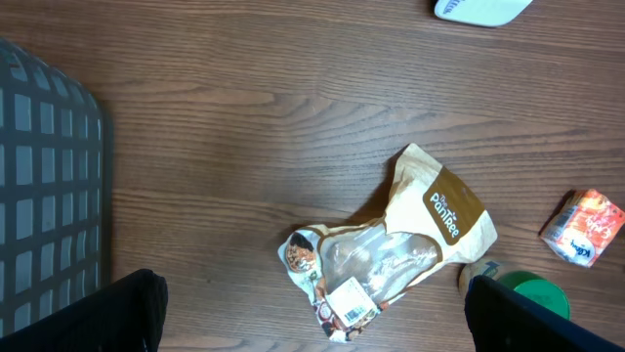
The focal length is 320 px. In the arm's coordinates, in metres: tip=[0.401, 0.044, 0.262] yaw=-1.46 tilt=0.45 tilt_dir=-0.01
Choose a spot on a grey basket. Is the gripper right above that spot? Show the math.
Grey basket: pixel (55, 189)
Going straight down, the gripper lands at: (299, 204)
Gap right in the image: about -0.188 m
Gap up in the image: about 0.021 m
Image right, in the arm's axes = (cos(yaw), sin(yaw)) = (cos(-1.46), sin(-1.46)) = (0.111, -0.994)
Image up, in the arm's axes = (-sin(yaw), cos(yaw)) = (0.994, 0.111)
Move = gap right * image right + gap up * image up = -0.188 * (0.111, -0.994) + 0.021 * (0.994, 0.111) = (0.000, 0.189) m
Goal = tip + move = (0.401, 0.044) + (0.000, 0.189) = (0.401, 0.233) m
Distance to move = sqrt(0.000^2 + 0.189^2) = 0.189 m
Lined up (within 0.02 m)? 0.189 >= 0.02, so no
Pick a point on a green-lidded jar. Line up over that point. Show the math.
Green-lidded jar: pixel (532, 286)
Going straight down, the gripper lands at: (299, 204)
Gap right in the image: about 0.218 m
Gap up in the image: about -0.068 m
Image right, in the arm's axes = (cos(yaw), sin(yaw)) = (cos(-1.46), sin(-1.46)) = (0.111, -0.994)
Image up, in the arm's axes = (-sin(yaw), cos(yaw)) = (0.994, 0.111)
Move = gap right * image right + gap up * image up = 0.218 * (0.111, -0.994) + (-0.068) * (0.994, 0.111) = (-0.043, -0.224) m
Goal = tip + move = (0.401, 0.044) + (-0.043, -0.224) = (0.358, -0.180) m
Distance to move = sqrt((-0.043)^2 + (-0.224)^2) = 0.228 m
Lined up to begin with (within 0.02 m)? 0.228 >= 0.02, so no
